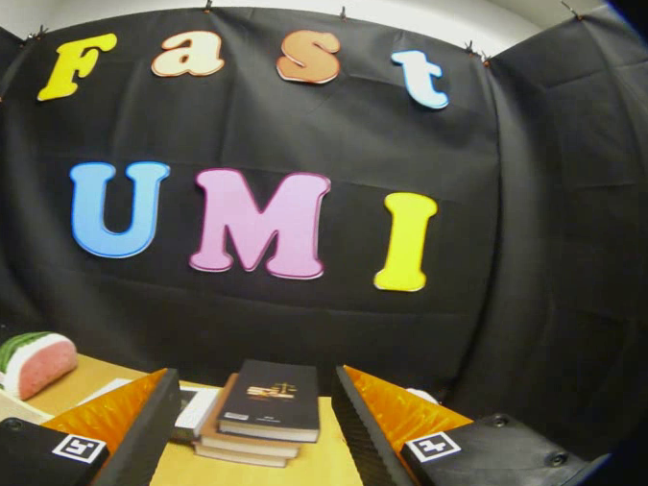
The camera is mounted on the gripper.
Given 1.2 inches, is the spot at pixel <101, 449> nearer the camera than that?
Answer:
Nope
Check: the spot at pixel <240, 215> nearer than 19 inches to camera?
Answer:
Nope
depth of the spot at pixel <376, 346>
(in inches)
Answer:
34.8 inches
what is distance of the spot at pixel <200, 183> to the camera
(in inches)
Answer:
31.3 inches
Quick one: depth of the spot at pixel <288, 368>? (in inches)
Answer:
24.4 inches
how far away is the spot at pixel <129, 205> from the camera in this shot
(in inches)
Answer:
29.9 inches
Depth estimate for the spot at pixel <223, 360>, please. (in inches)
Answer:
31.4 inches
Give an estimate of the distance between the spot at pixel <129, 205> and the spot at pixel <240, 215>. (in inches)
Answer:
13.0 inches
